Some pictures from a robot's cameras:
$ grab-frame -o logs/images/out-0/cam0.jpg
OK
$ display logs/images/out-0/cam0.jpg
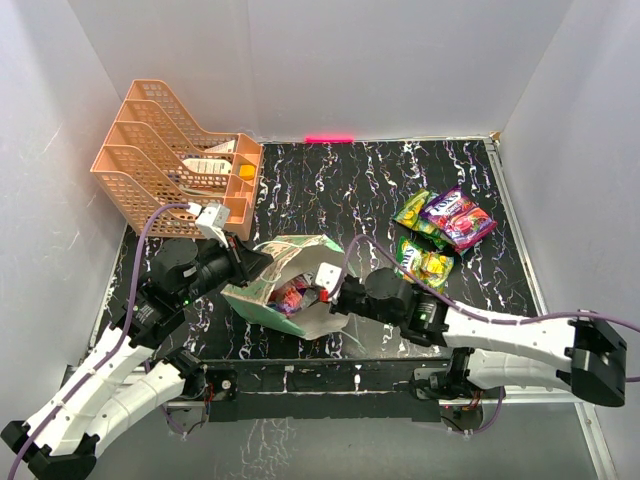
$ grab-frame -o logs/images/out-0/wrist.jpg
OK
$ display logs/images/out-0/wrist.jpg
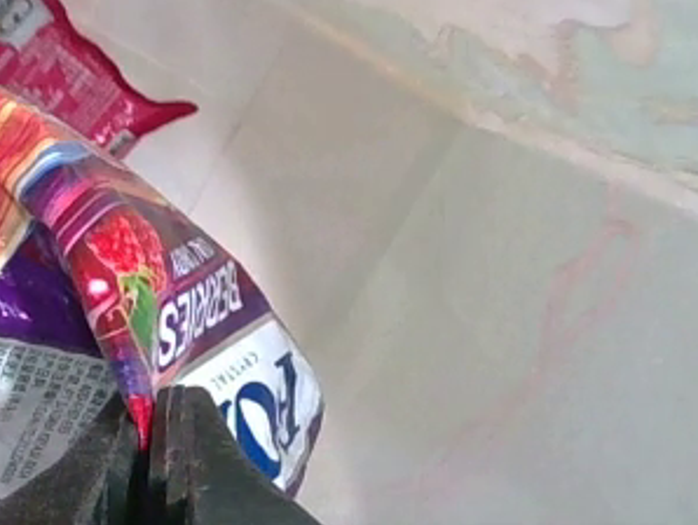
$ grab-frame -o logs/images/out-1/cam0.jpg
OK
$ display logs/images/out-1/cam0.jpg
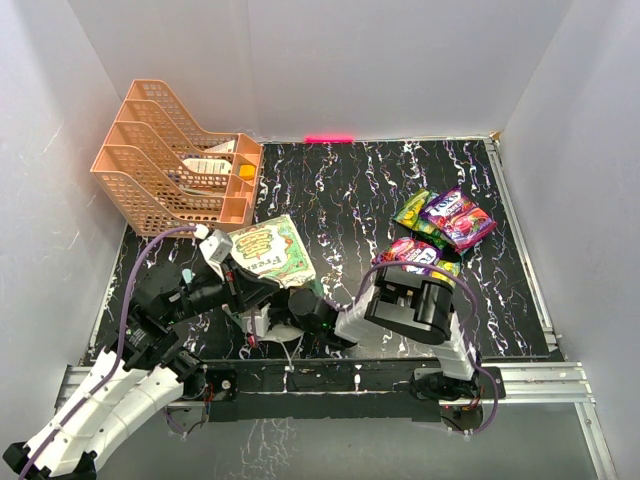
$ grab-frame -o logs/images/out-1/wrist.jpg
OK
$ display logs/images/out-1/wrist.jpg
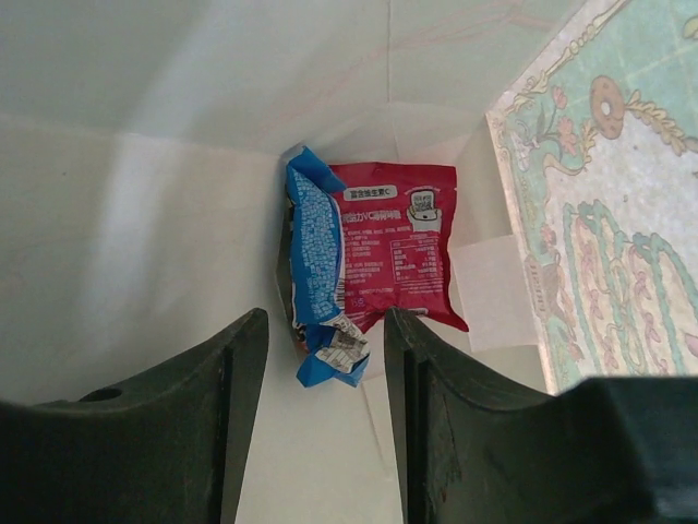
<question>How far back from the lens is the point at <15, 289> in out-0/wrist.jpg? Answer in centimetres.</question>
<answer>approximately 14.3 cm</answer>
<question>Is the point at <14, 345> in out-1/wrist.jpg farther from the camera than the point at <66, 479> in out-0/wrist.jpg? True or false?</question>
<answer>true</answer>
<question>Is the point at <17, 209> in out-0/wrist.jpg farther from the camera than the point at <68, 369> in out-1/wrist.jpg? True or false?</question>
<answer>true</answer>
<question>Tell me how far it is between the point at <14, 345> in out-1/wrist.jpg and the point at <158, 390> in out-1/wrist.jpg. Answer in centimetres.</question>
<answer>approximately 7.1 cm</answer>
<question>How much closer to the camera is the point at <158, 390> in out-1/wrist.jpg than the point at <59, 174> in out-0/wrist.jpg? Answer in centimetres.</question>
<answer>7.4 cm</answer>
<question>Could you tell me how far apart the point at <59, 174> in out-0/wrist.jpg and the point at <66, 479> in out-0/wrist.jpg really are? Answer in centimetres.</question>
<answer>approximately 6.9 cm</answer>
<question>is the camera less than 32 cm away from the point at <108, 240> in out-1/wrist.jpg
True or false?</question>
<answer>true</answer>
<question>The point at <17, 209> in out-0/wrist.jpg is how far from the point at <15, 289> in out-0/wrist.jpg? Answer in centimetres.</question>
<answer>approximately 1.5 cm</answer>
